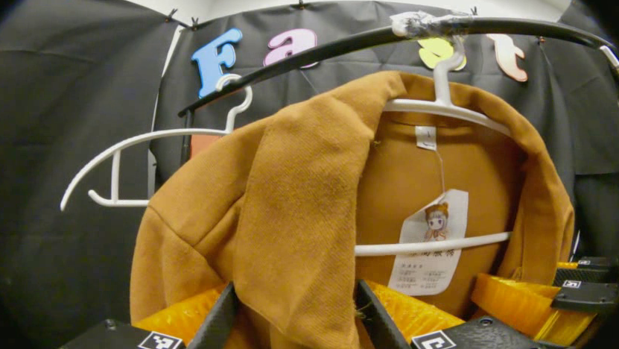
[request] What is the true 3D distance from the spot at 160,157 to the spot at 499,274 in millimetres? Digits only.
[reply] 953
[request] I'd like the distance from the camera to the spot at 467,247. Answer in millimetres. Digits only.
[reply] 128
[request] Let me check the distance from the spot at 449,116 to the spot at 186,324. Answer in millimetres. Digits only.
[reply] 186
[request] Looking at this photo, what's the depth of the spot at 160,157 in millimetres? Digits only.
[reply] 763
